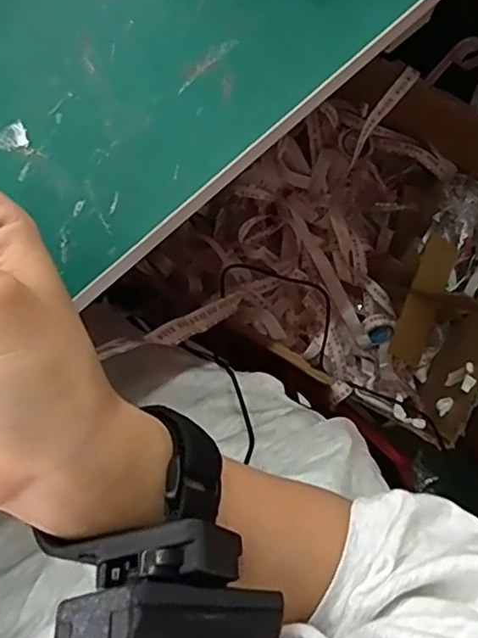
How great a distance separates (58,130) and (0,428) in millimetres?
167

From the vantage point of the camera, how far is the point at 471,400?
642 mm

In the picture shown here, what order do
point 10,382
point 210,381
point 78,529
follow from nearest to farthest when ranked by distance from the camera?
point 10,382 < point 78,529 < point 210,381

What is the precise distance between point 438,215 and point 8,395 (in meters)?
0.695

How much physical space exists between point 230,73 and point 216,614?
0.222m

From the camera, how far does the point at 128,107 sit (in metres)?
0.272

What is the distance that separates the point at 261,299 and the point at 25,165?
20.88 inches

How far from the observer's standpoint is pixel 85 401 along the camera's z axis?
0.171 meters

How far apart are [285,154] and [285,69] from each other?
51.9 cm

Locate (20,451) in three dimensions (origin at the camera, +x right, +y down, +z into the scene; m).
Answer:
(-0.058, 0.034, 0.166)

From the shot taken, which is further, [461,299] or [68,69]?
[461,299]

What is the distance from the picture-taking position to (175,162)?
0.268 metres

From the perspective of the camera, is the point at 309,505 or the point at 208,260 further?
the point at 208,260

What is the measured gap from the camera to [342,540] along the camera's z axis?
0.268m

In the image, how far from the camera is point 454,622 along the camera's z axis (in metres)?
0.220

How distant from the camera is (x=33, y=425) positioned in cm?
16.2

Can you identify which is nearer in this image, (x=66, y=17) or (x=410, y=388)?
(x=66, y=17)

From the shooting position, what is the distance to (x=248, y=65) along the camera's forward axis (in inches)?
10.44

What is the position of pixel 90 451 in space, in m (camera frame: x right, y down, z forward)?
(-0.042, 0.037, 0.176)

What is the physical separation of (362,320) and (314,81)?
59.5 cm

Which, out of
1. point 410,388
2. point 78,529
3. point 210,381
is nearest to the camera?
point 78,529

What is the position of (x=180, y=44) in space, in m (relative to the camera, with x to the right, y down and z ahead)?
(-0.029, -0.136, 0.268)

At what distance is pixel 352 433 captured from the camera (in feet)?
1.483
